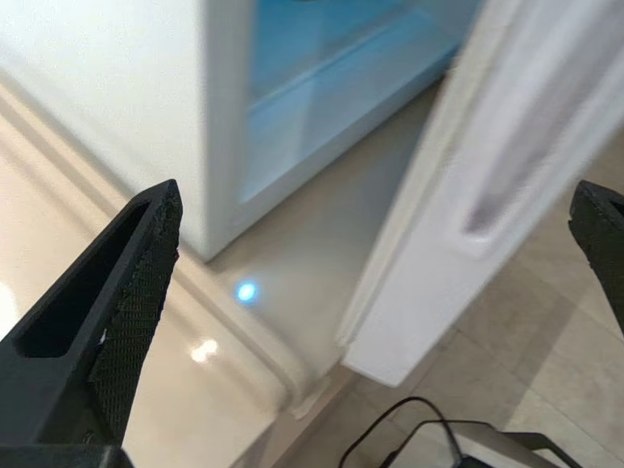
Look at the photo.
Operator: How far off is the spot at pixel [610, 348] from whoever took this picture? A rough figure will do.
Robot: about 53 in
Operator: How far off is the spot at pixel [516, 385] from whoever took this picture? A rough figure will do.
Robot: about 49 in
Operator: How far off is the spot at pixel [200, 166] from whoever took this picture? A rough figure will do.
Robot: about 11 in
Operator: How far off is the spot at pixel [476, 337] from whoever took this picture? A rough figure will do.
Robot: about 51 in
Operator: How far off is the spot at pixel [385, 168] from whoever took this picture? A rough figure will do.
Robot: about 19 in
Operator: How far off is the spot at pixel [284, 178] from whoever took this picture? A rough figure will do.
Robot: about 16 in
